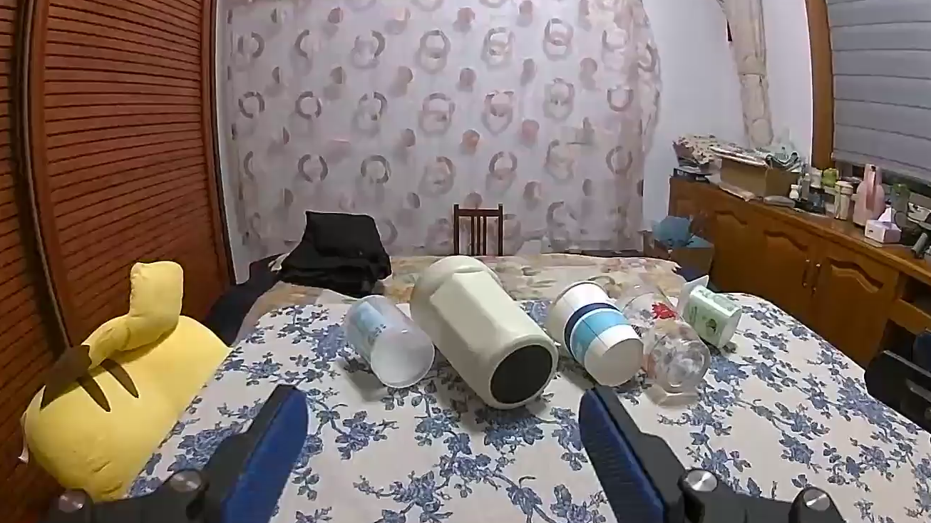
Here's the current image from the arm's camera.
Prompt: closer one? the black bag at pixel (338, 249) / the frosted plastic cup at pixel (388, 341)
Response: the frosted plastic cup

Prompt: closer one? the blue-flowered bedspread at pixel (449, 516) / the yellow plush toy at pixel (121, 387)
Response: the blue-flowered bedspread

Prompt: closer one? the chair at pixel (479, 229) / the green mug at pixel (713, 316)
Response: the green mug

Prompt: How far would I have to move to get from the chair at pixel (479, 229) to the frosted plastic cup at pixel (388, 341) in a straight line (centimetres)? Roughly is fine.
Response: approximately 190 centimeters

Prompt: how wide would u say the frosted plastic cup at pixel (388, 341) is
(Unit: centimetres) Roughly is fine.
Response: approximately 5 centimeters

Prompt: Could you work out the distance between the blue-flowered bedspread at pixel (449, 516) and the green mug at pixel (713, 316) (centimetres)? Roughly is fine.
Response: approximately 33 centimeters

